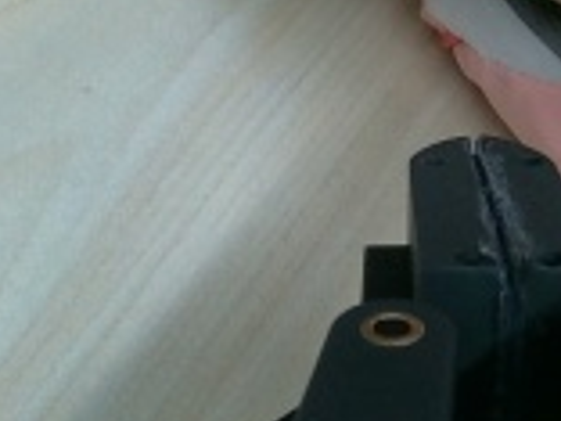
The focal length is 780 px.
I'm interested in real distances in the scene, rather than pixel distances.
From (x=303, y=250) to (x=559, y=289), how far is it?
0.070 m

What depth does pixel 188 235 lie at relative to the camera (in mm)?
142

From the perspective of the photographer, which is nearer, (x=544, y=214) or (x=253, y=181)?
(x=544, y=214)

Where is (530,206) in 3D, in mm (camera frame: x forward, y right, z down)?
(86, 29, 0)

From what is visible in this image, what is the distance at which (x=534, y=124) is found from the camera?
0.135 metres

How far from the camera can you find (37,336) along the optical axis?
0.135m

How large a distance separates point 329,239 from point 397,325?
0.228 ft

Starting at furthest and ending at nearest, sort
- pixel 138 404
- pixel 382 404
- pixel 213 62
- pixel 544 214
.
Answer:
pixel 213 62
pixel 138 404
pixel 544 214
pixel 382 404

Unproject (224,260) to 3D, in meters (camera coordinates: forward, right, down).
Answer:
(0.140, -0.009, 0.009)

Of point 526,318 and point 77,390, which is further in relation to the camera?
point 77,390

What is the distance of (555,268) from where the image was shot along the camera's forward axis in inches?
2.96

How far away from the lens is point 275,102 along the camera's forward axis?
0.498 feet

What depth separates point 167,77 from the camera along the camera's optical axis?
152 millimetres

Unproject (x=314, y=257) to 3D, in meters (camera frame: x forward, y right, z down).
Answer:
(0.142, 0.007, 0.008)

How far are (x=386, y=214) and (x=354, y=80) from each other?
29 mm

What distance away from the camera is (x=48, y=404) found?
0.131 m

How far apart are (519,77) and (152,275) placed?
74mm

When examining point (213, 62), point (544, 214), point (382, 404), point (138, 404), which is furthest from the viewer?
point (213, 62)

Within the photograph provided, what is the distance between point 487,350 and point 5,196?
0.094 metres

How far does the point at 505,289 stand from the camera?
3.02 inches

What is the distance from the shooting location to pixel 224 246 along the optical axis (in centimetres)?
14.1

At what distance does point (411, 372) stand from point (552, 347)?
20mm

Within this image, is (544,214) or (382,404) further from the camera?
(544,214)
